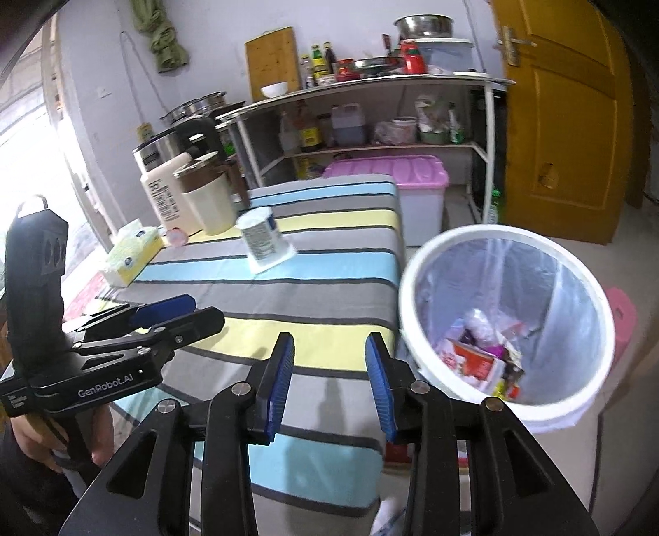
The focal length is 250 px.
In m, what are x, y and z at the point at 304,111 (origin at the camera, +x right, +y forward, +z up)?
(-0.116, 1.077, 0.830)

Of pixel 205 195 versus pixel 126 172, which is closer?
pixel 205 195

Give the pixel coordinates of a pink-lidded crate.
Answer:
(412,173)

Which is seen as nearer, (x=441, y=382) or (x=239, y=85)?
(x=441, y=382)

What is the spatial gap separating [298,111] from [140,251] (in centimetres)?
105.6

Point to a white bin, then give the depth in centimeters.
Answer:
(494, 231), 26.7 centimeters

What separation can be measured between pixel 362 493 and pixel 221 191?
448mm

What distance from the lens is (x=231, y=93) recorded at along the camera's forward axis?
1.182 m

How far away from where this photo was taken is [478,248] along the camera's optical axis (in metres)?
0.283

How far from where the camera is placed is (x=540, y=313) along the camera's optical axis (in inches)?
10.06

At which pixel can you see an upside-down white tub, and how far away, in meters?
(262, 237), 0.291 meters

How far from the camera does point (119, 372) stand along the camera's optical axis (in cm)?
8.3

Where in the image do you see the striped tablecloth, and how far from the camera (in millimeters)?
[330,297], 252 millimeters

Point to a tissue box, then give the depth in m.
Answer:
[132,255], 0.378 m

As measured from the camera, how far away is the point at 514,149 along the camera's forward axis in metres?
0.756

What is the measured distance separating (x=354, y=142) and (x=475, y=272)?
105.9 cm

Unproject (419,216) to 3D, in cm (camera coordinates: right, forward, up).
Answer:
(36.1, 93.7, 24.0)

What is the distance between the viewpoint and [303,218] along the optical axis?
1.276 ft

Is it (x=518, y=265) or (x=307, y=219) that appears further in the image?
(x=307, y=219)

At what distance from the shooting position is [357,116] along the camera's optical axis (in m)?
1.027

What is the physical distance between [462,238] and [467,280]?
0.199 feet

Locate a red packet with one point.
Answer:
(474, 358)

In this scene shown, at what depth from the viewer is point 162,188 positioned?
388 mm
